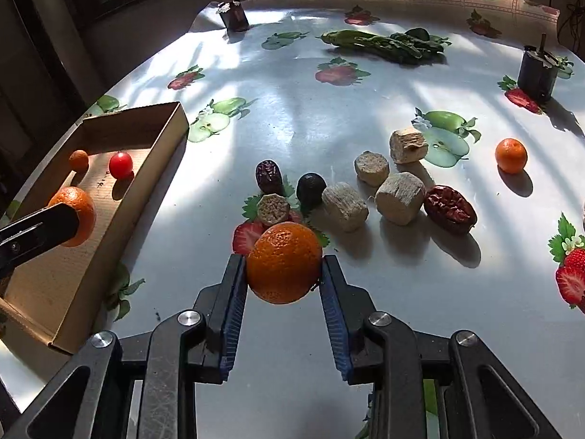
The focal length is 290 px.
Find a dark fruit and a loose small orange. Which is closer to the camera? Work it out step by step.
Dark fruit: at (311, 187), depth ≈ 22.3 cm
Loose small orange: at (510, 154), depth ≈ 20.0 cm
Compare the depths: 20.0 < 22.3
Closer to the camera: loose small orange
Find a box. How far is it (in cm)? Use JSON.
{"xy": [142, 129], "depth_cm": 36.9}
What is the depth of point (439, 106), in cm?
29.1
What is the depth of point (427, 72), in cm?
34.3
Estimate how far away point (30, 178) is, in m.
0.340
